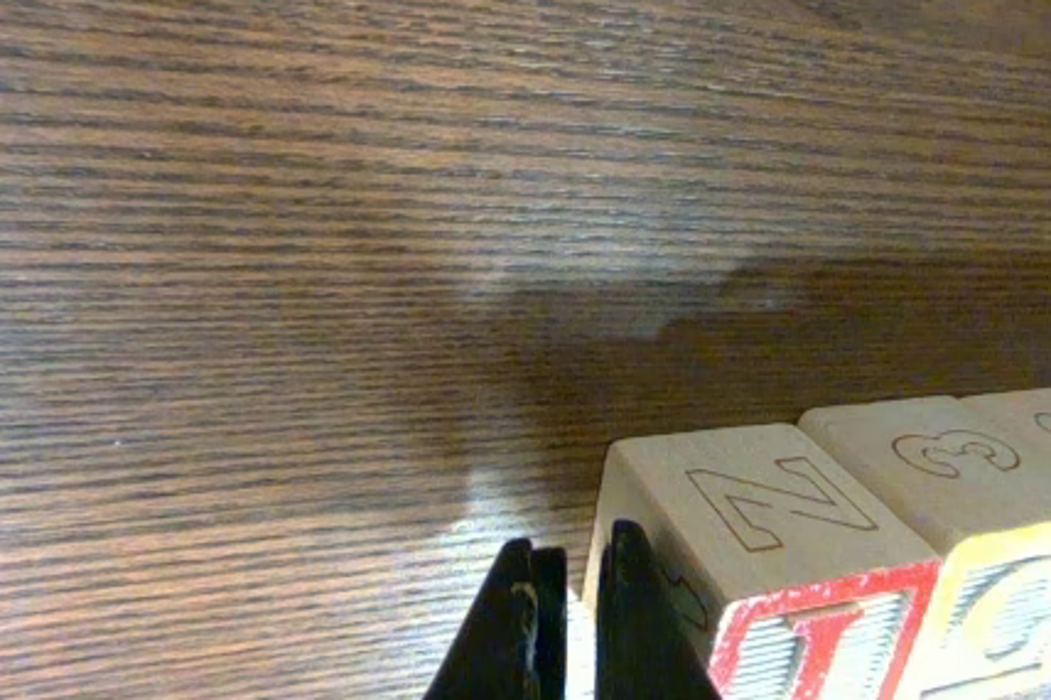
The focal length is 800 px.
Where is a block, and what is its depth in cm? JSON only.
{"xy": [799, 568], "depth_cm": 8.5}
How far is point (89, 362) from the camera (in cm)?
8.1
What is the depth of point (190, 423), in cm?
8.7
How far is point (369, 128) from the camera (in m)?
0.08
